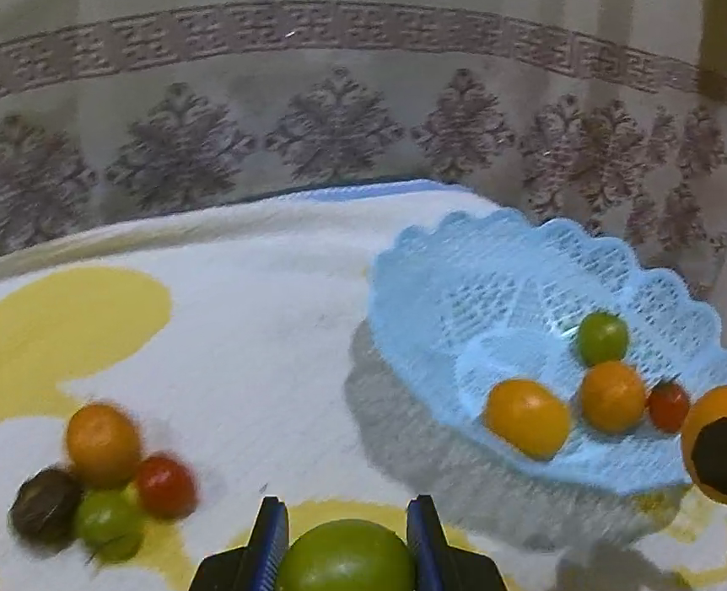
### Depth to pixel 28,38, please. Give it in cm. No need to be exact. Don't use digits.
thirty-three centimetres

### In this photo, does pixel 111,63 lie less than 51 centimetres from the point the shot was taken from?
yes

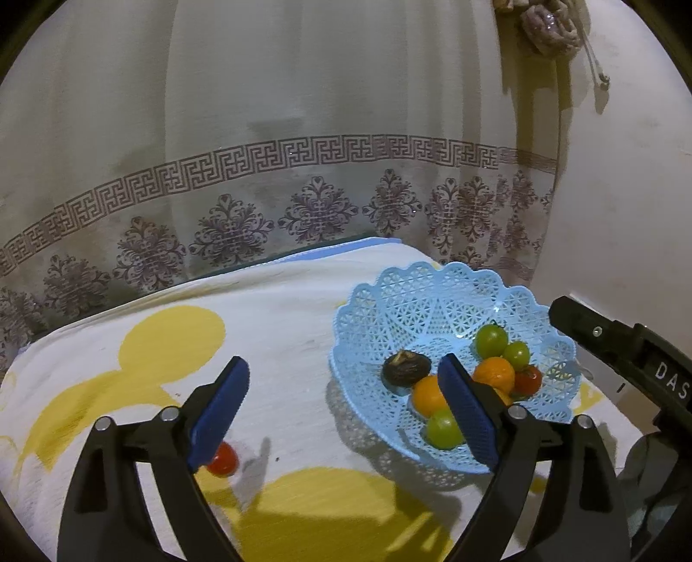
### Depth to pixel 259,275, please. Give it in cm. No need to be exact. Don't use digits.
thirty-four centimetres

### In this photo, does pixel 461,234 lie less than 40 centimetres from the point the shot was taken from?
no

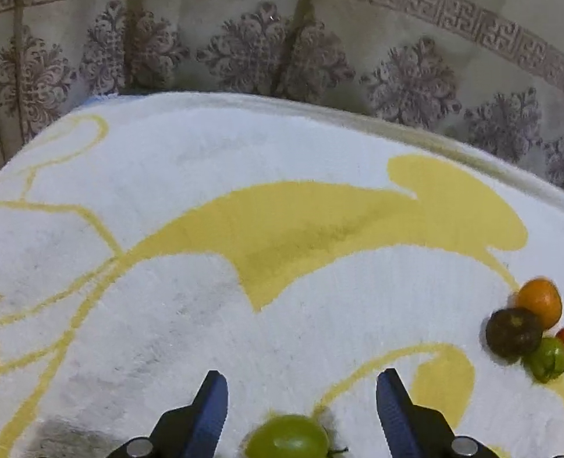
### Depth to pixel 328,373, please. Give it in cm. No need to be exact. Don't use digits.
sixteen centimetres

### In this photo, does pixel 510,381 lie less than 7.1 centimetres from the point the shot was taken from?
no

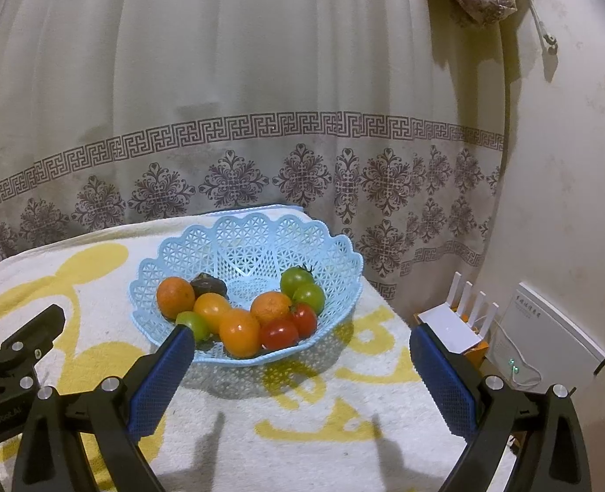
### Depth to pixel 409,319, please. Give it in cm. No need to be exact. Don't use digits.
eighty-nine centimetres

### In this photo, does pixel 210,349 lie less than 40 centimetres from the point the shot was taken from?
yes

